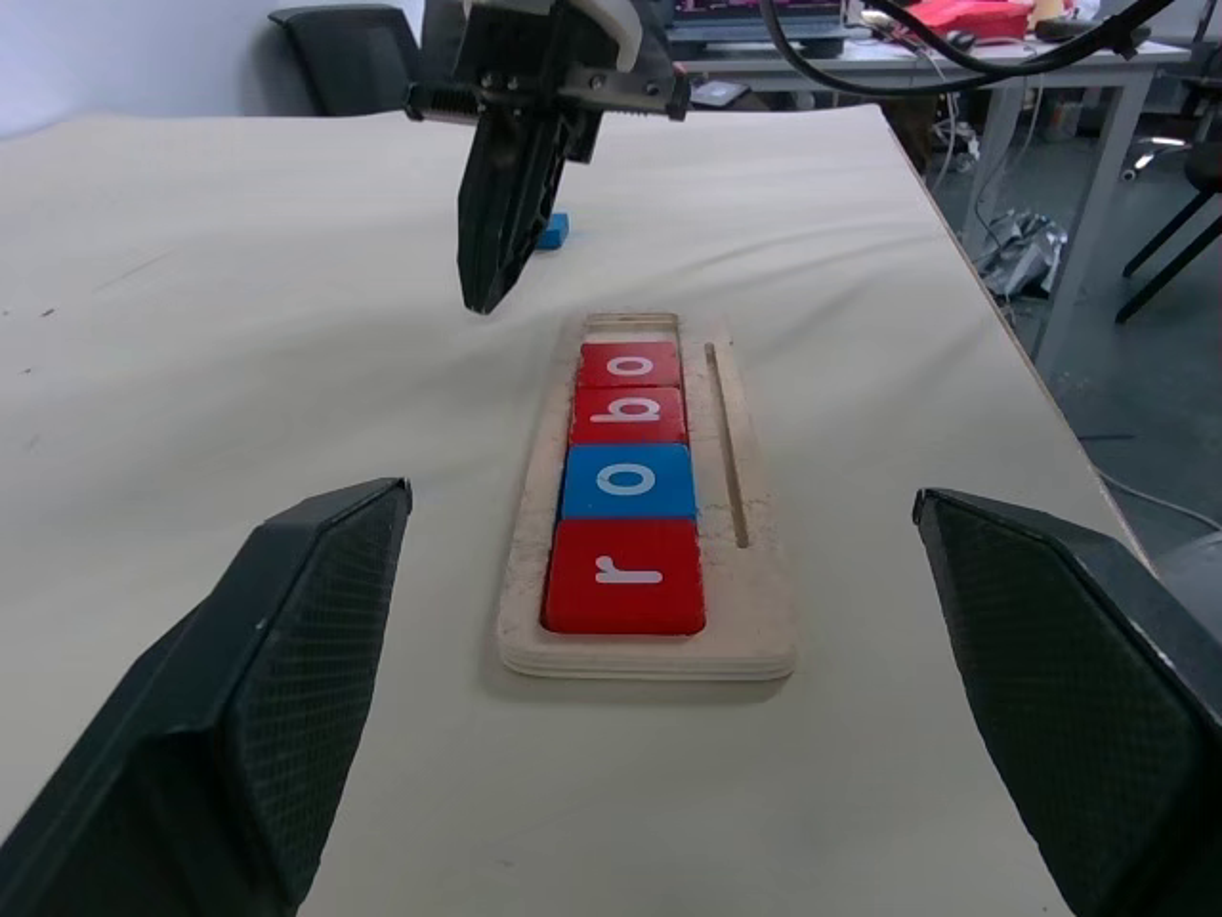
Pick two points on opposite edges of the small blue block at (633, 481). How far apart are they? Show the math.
Actual size ≈ 3.3 cm
Edges: (564, 481), (692, 481)
Apparent size = 692 - 564 = 128 px
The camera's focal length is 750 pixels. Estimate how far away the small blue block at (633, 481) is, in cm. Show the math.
Depth = focal length · actual size / apparent size = 750 · 3.3 / 128 = 19.3 cm
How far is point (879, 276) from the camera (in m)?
0.332
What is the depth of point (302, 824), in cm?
6.8
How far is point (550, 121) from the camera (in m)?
0.235
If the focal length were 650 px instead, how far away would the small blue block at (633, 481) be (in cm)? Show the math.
Depth = focal length · actual size / apparent size = 650 · 3.3 / 128 = 16.8 cm
